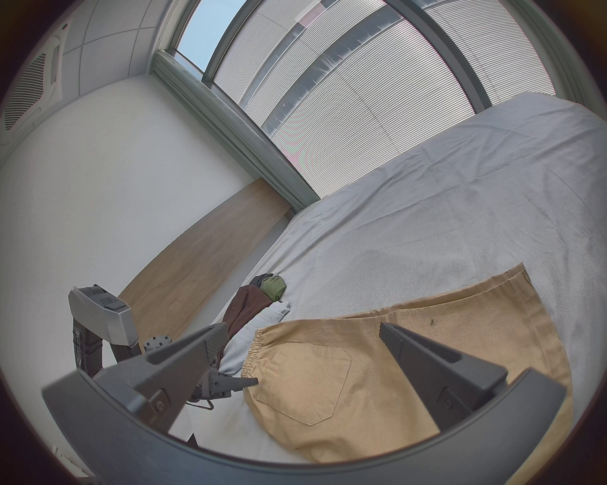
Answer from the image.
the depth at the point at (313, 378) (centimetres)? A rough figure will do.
That's 20 centimetres.
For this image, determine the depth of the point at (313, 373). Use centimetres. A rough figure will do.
Depth: 21 centimetres.
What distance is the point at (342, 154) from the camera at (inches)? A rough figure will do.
43 inches, roughly.
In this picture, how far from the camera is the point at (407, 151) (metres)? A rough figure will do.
I'd estimate 0.75 metres.
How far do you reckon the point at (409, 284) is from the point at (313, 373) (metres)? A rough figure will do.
It's about 0.21 metres.
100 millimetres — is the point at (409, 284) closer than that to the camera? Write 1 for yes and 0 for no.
0
